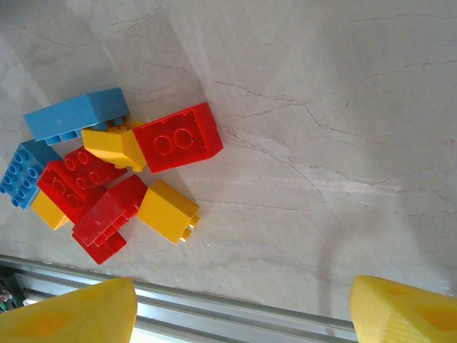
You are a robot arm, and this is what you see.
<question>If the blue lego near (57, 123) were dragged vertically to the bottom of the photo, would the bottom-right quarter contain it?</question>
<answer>No.</answer>
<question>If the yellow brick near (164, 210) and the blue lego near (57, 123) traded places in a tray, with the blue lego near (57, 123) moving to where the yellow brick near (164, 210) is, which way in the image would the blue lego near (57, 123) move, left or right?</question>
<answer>Right.</answer>
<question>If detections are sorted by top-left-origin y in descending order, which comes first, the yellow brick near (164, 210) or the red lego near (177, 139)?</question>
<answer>The yellow brick.</answer>
